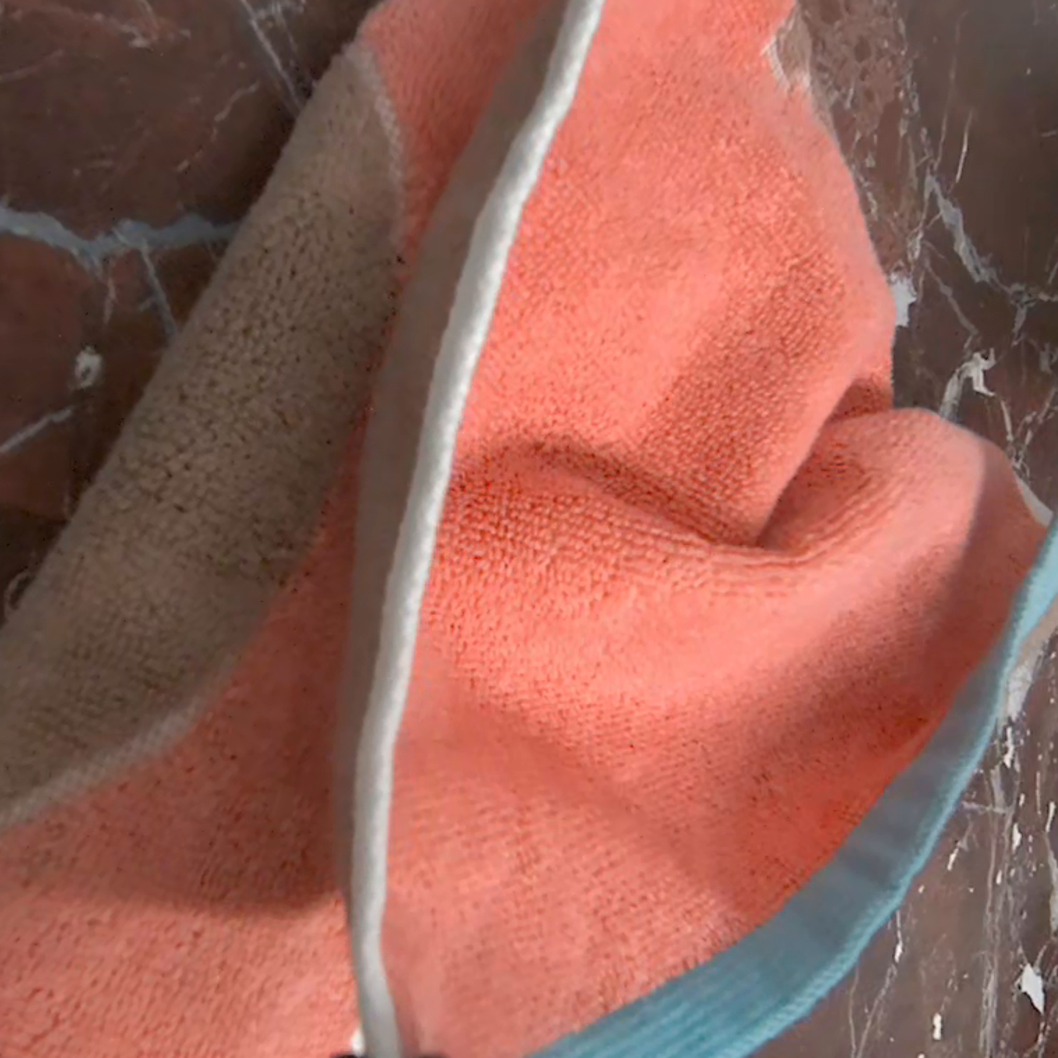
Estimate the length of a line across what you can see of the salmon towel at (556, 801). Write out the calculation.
True size: about 13.6 cm
Opposite edges: (84, 498), (836, 981)
Size in the image = sqrt((836 - 84)^2 + (981 - 498)^2) = 894 px
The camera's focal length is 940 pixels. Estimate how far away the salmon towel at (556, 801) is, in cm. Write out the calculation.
Distance = focal length * true size / size in the image = 940 * 13.6 / 894 = 14.3 cm
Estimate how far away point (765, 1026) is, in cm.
14.2
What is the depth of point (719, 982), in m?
0.144
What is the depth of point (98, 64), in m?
0.123
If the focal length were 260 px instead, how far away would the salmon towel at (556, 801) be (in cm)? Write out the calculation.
Distance = focal length * true size / size in the image = 260 * 13.6 / 894 = 4.0 cm
